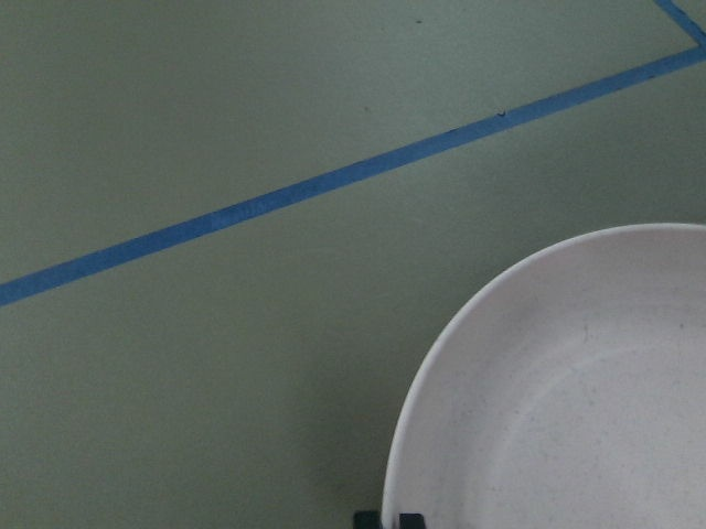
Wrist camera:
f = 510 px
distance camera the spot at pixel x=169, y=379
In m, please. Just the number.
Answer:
0.203
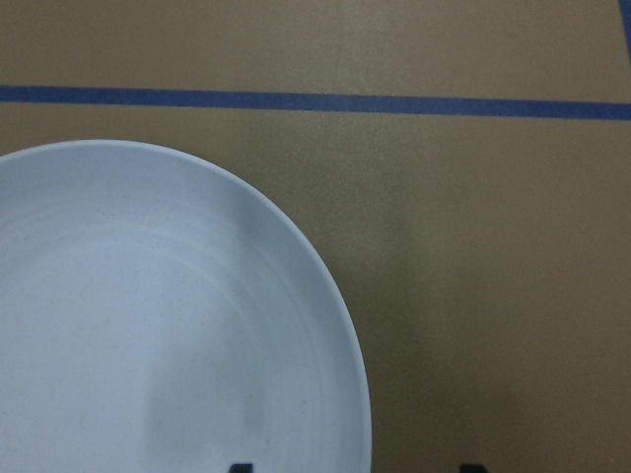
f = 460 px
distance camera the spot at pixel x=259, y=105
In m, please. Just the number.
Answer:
0.234
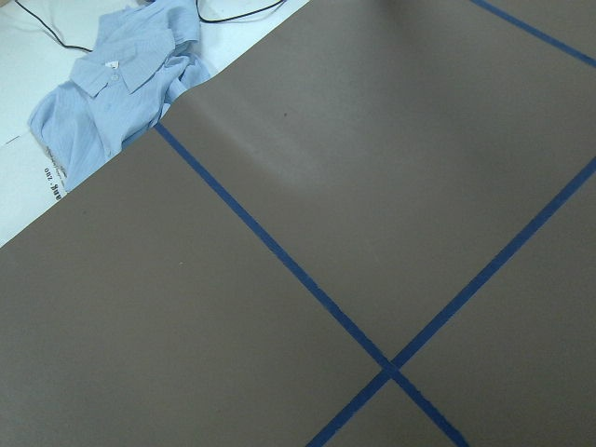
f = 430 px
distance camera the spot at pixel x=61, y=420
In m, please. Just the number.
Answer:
0.426
